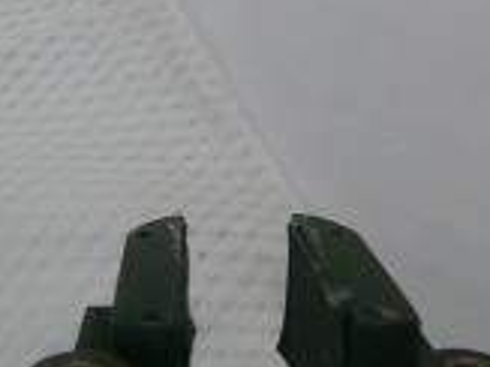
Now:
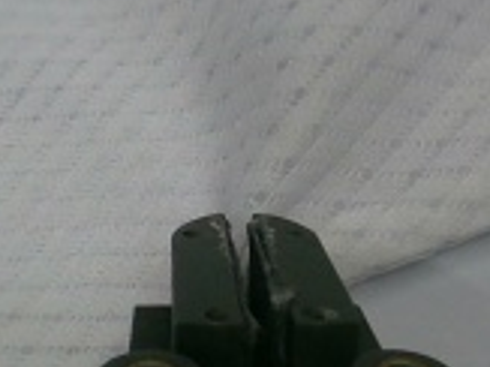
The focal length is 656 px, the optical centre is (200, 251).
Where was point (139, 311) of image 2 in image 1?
on the gripper
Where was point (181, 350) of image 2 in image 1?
on the gripper
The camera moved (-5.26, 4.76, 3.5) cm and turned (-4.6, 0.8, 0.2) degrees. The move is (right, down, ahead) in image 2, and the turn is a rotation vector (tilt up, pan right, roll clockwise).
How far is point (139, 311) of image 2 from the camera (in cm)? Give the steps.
Match in image 1: it moves with the camera, so can't triangulate
Depth ≈ 8.8 cm
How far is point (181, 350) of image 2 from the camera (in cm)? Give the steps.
Match in image 1: it moves with the camera, so can't triangulate
Depth ≈ 7.5 cm
